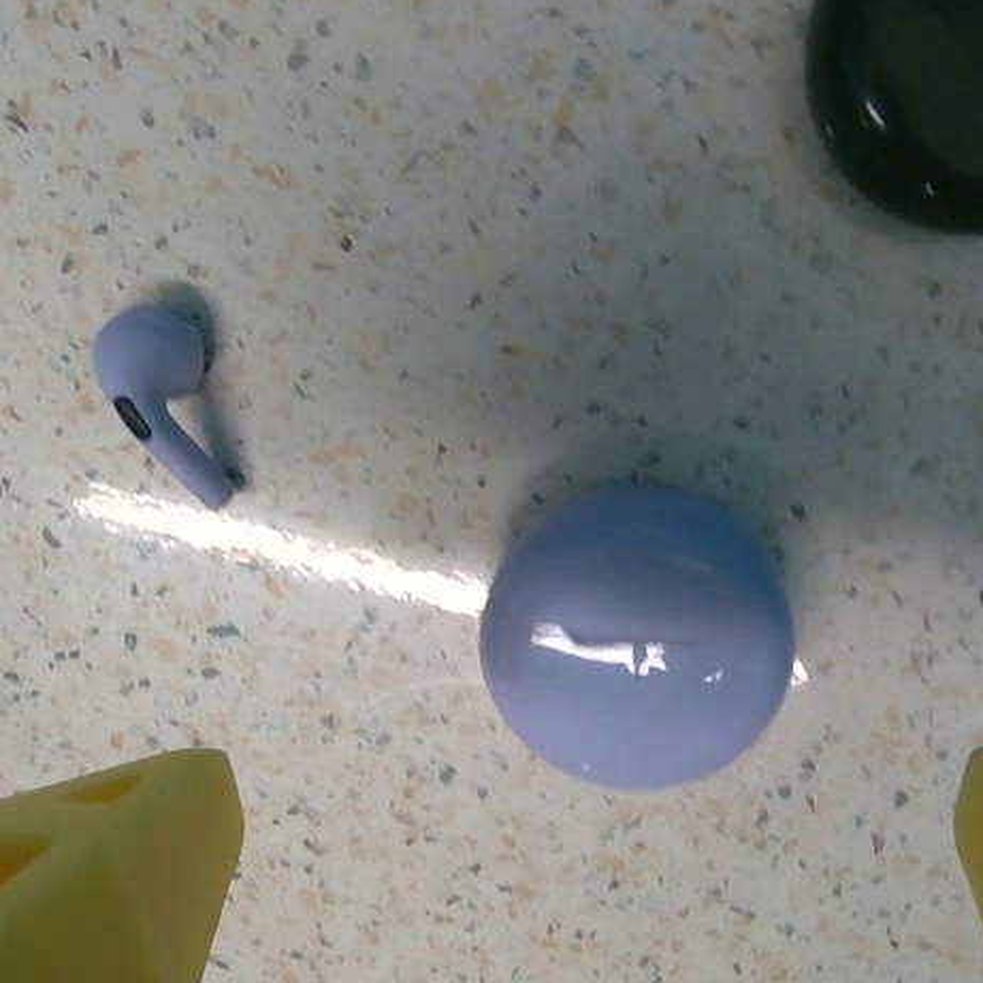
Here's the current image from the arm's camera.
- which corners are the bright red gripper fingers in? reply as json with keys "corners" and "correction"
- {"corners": ["bottom left", "bottom right"], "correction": "the gripper fingers are yellow, not red"}
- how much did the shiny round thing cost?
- can't tell from a photo
- Along the line the hand is pointing, how far ahead of the fingertips does the closed lavender case @ (636,632) lie? In cm, please. No need to be exact. Don't use digits.
- Three centimetres.
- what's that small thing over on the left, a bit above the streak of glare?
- it's a wireless earbud with a short stem.
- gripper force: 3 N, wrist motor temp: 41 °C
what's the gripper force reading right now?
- 3 N
